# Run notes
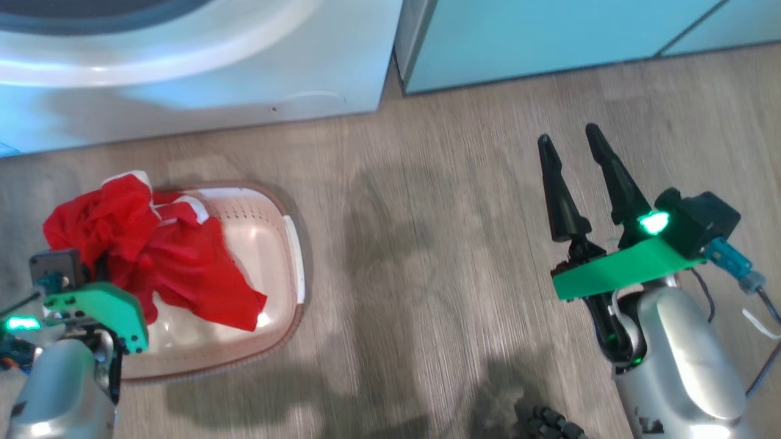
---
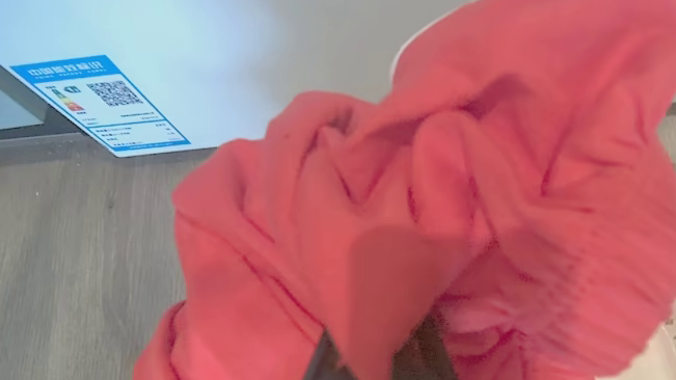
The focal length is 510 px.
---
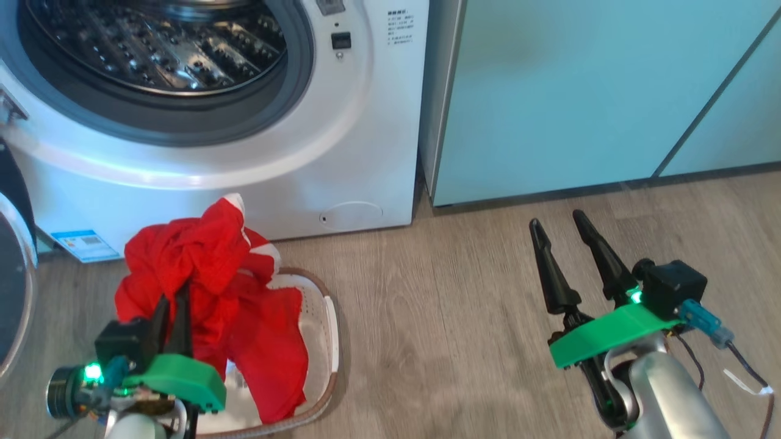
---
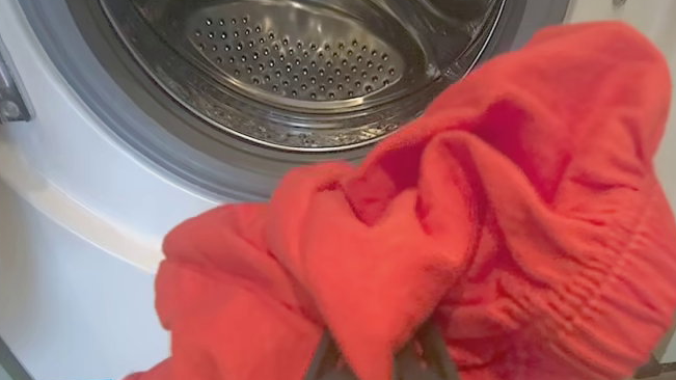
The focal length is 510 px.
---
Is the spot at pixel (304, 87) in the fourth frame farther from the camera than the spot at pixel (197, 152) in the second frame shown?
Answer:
no
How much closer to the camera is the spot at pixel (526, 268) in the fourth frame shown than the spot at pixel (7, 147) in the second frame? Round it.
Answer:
45 centimeters
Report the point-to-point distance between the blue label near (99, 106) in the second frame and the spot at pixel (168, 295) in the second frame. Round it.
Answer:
15 centimeters
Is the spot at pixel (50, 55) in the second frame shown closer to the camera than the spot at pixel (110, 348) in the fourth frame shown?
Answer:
yes
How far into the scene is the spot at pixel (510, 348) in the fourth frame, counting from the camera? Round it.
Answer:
9 centimeters
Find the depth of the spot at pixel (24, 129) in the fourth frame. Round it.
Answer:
37 centimeters
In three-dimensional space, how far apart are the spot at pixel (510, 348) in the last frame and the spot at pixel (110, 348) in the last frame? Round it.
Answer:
47 centimeters
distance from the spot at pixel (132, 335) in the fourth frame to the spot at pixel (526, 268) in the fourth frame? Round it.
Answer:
45 centimeters
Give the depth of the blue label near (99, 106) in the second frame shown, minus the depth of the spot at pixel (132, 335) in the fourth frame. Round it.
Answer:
-7 centimeters
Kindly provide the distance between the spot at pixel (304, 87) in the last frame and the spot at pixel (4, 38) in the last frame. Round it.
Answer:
18 centimeters
